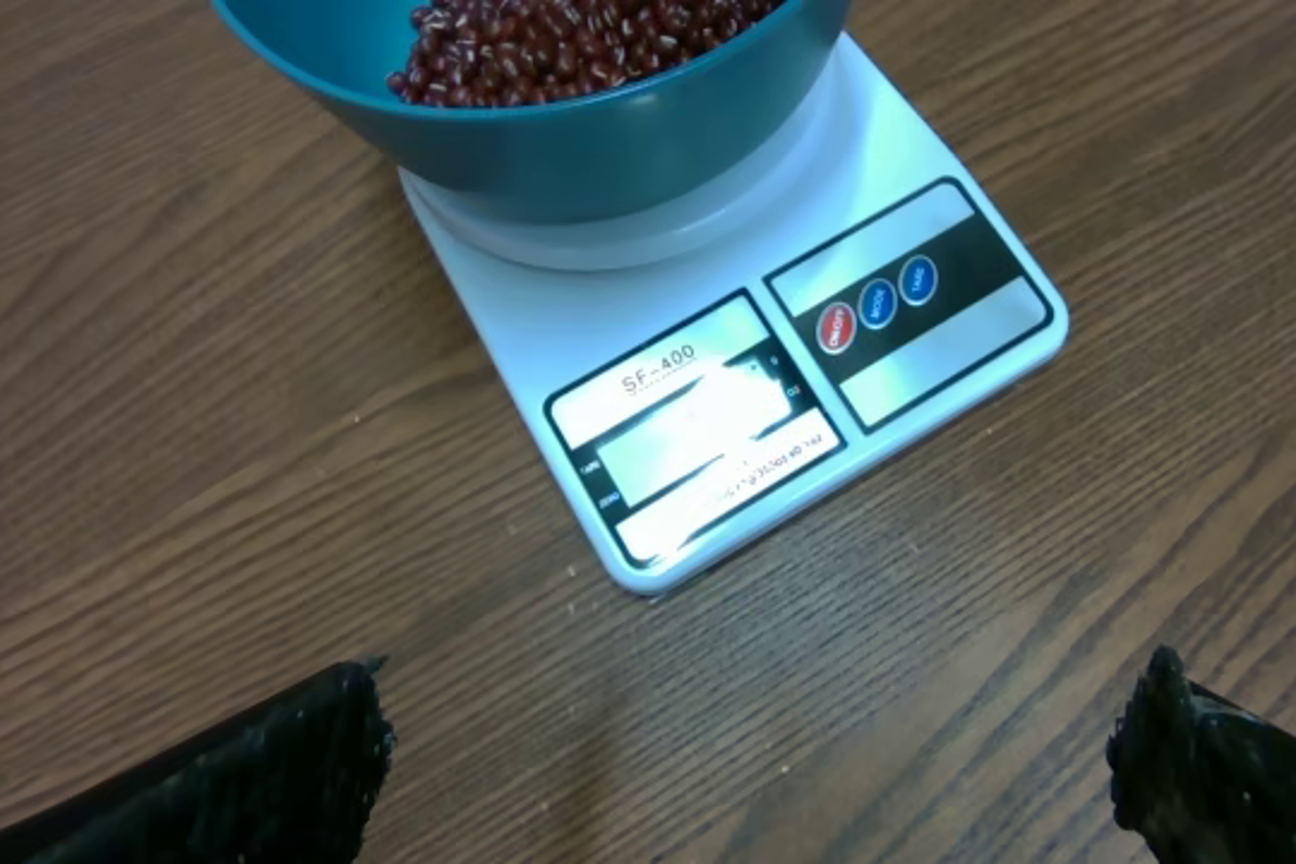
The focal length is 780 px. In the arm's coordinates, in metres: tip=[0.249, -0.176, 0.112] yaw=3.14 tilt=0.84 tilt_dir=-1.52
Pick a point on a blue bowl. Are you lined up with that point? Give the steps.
Blue bowl: pixel (589, 157)
Going straight down, the gripper lands at: (786, 730)
Offset right in the image ≈ -0.040 m
Offset up in the image ≈ 0.116 m
Image right, in the arm's axes = (cos(yaw), sin(yaw)) = (cos(3.14), sin(3.14)) = (-1.000, 0.002)
Image up, in the arm's axes = (-sin(yaw), cos(yaw)) = (-0.002, -1.000)
Move = offset right * image right + offset up * image up = -0.040 * (-1.000, 0.002) + 0.116 * (-0.002, -1.000) = (0.040, -0.116) m
Goal = tip + move = (0.249, -0.176) + (0.040, -0.116) = (0.289, -0.292) m
Length of the move = sqrt(0.040^2 + (-0.116)^2) = 0.123 m
Lined up (within 0.02 m)? 0.123 >= 0.02, so no
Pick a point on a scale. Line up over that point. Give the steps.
Scale: pixel (745, 334)
Going straight down, the gripper lands at: (786, 730)
Offset right in the image ≈ -0.011 m
Offset up in the image ≈ 0.107 m
Image right, in the arm's axes = (cos(yaw), sin(yaw)) = (cos(3.14), sin(3.14)) = (-1.000, 0.002)
Image up, in the arm's axes = (-sin(yaw), cos(yaw)) = (-0.002, -1.000)
Move = offset right * image right + offset up * image up = -0.011 * (-1.000, 0.002) + 0.107 * (-0.002, -1.000) = (0.011, -0.107) m
Goal = tip + move = (0.249, -0.176) + (0.011, -0.107) = (0.260, -0.283) m
Length of the move = sqrt(0.011^2 + (-0.107)^2) = 0.108 m
Lined up before moving (within 0.02 m)? 0.108 >= 0.02, so no
